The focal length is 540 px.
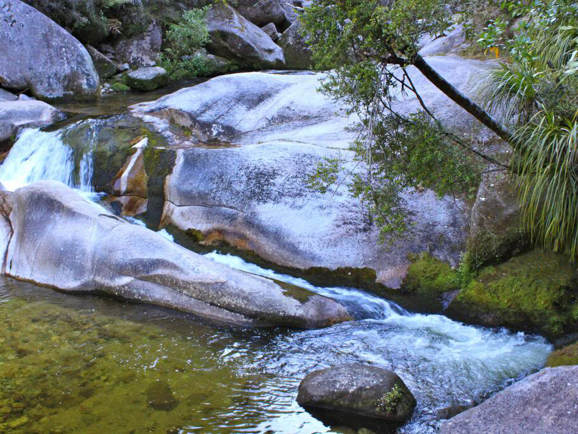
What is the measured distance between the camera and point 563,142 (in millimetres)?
5542

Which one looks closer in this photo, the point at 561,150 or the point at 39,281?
the point at 561,150

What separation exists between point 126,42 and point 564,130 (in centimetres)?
1541

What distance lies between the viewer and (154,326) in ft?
19.9

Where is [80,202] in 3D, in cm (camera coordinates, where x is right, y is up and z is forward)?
(-291, 20, 755)

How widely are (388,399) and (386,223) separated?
196 cm

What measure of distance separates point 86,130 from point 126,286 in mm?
4331

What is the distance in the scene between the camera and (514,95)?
21.2 ft

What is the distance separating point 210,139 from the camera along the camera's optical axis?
1002cm

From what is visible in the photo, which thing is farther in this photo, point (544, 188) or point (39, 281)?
point (39, 281)

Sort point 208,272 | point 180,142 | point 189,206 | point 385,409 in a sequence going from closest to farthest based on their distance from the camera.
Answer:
point 385,409 → point 208,272 → point 189,206 → point 180,142

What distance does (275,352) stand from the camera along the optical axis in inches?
220

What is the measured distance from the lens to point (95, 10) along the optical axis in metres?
16.7

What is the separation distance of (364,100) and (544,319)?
311cm

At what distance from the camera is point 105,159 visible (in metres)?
9.34

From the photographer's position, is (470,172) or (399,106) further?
(399,106)

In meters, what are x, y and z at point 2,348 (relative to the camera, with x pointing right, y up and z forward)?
(-2.88, -1.32, 5.42)

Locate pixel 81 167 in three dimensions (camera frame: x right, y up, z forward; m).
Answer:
(-3.61, 0.86, 9.43)

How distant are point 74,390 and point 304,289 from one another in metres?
2.94

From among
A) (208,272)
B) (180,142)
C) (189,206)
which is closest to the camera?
(208,272)

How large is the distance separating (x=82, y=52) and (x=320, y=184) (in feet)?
35.1

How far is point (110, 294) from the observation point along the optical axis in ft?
22.4

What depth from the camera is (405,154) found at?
5.67 metres
